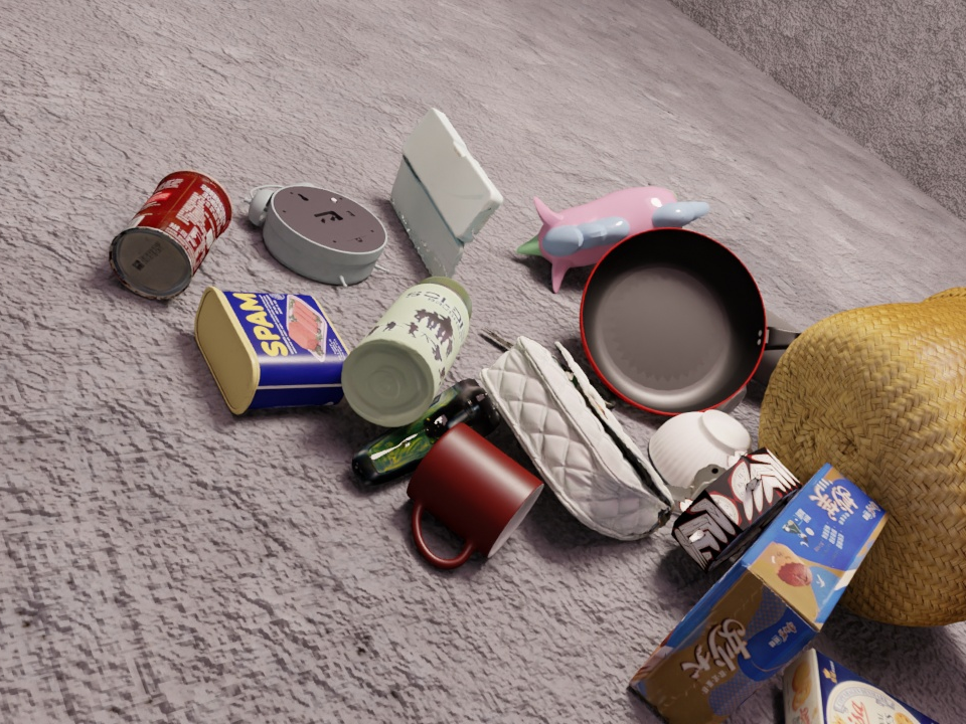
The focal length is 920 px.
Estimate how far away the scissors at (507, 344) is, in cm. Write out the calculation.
Edge pixels: (479, 330), (620, 403)
Physical size parallel to the image plane ~ 16.7 cm
Size in pixels = sqrt((620 - 479)**2 + (403 - 330)**2) = 159 px
Depth = focal length * physical size / size in pixels = 920 * 16.7 / 159 = 96.6 cm
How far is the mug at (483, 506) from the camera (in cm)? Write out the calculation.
Edge pixels: (502, 451), (422, 557)
Physical size parallel to the image plane ~ 10.4 cm
Size in pixels = sqrt((502 - 422)**2 + (557 - 451)**2) = 133 px
Depth = focal length * physical size / size in pixels = 920 * 10.4 / 133 = 71.9 cm
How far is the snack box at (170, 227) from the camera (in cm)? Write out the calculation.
Edge pixels: (217, 181), (128, 289)
Physical size parallel to the image plane ~ 12.4 cm
Size in pixels = sqrt((217 - 128)**2 + (289 - 181)**2) = 140 px
Depth = focal length * physical size / size in pixels = 920 * 12.4 / 140 = 81.5 cm
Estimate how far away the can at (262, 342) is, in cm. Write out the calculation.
Edge pixels: (199, 350), (347, 350)
Physical size parallel to the image plane ~ 12.4 cm
Size in pixels = 347 - 199 = 148 px
Depth = focal length * physical size / size in pixels = 920 * 12.4 / 148 = 77.1 cm
